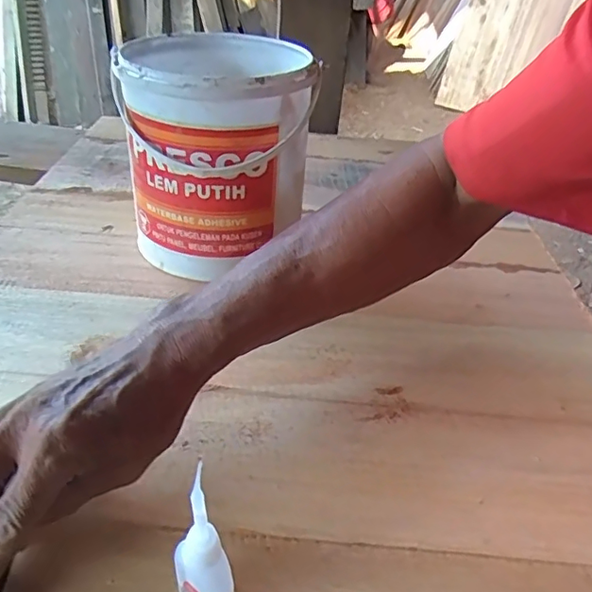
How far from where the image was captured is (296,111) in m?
0.46

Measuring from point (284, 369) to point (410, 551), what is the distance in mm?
165

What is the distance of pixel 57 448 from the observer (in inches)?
10.68

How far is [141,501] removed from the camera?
1.109 feet

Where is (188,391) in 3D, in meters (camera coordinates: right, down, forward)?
(-0.064, 0.056, 0.324)

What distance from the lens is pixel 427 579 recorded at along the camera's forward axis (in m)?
0.31

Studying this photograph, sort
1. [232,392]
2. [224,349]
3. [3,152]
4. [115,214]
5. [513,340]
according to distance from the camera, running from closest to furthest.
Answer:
[224,349] → [232,392] → [513,340] → [115,214] → [3,152]

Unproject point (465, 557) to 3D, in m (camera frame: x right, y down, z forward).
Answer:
(0.097, 0.151, 0.322)

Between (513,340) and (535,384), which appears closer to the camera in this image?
(535,384)

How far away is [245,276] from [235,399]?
109mm

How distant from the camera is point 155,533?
319 mm

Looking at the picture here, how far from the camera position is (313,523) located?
13.10 inches

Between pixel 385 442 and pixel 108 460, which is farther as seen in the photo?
pixel 385 442

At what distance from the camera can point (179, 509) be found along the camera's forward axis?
335mm

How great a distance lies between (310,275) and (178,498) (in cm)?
16.2

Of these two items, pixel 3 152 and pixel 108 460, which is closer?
pixel 108 460

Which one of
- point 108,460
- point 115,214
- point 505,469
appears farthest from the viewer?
point 115,214

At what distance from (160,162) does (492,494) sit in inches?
14.16

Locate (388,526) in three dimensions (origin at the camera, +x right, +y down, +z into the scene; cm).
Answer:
(5.6, 13.9, 33.5)

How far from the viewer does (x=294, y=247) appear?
359 millimetres

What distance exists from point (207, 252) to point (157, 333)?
0.20m

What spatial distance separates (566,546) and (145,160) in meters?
0.42

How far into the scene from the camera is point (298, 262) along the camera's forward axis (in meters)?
0.35
